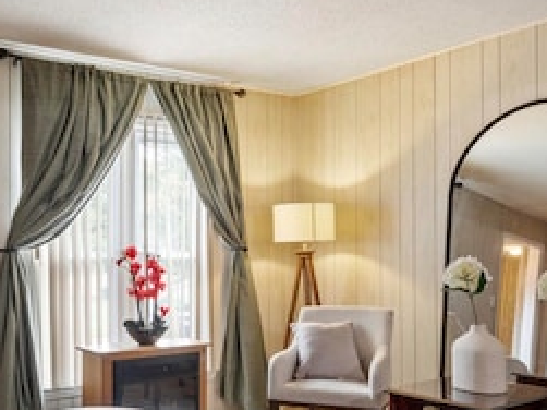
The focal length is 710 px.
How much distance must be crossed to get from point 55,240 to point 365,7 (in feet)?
6.85

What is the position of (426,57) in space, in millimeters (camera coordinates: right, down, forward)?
(859, -849, 4474)

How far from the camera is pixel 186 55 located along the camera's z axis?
4169mm

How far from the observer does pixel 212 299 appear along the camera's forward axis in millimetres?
4748

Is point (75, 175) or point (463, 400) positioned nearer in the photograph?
point (463, 400)

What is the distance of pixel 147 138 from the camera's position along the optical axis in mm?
4506

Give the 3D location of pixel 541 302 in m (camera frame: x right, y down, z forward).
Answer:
(1.30, 0.49, 3.78)

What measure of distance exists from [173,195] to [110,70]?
2.98 ft

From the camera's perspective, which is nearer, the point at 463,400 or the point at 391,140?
the point at 463,400

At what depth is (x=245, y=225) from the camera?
192 inches

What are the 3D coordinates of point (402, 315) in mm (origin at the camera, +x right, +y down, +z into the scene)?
(771, 691, 4548)

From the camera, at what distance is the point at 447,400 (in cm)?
314

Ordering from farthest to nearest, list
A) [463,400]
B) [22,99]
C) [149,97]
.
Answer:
[149,97], [22,99], [463,400]

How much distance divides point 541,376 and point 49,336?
2.63m

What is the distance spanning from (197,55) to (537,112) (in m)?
1.82

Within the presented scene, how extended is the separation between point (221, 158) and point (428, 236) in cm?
138

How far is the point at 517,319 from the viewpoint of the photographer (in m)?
3.86

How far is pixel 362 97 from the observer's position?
15.9 feet

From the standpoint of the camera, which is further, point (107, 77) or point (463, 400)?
point (107, 77)

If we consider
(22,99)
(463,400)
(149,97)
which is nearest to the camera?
(463,400)

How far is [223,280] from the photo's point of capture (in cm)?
478

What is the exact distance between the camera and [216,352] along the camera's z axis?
4735 millimetres

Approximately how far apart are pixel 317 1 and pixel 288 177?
1.94 meters
